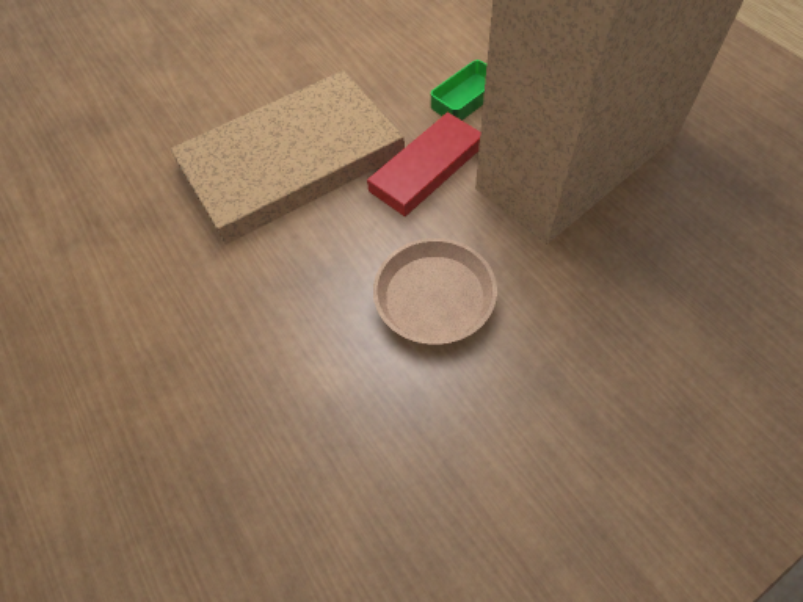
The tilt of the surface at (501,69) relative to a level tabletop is 90 deg.
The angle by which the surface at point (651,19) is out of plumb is 0 deg.
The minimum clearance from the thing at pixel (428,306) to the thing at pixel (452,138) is 3.8 centimeters.
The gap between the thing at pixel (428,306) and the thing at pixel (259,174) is 9.8 centimeters.
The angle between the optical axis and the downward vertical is 30 deg.
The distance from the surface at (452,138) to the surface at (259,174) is 17.8 centimeters.
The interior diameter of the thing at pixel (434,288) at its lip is 9.1 centimeters.
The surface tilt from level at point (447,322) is 0 deg.
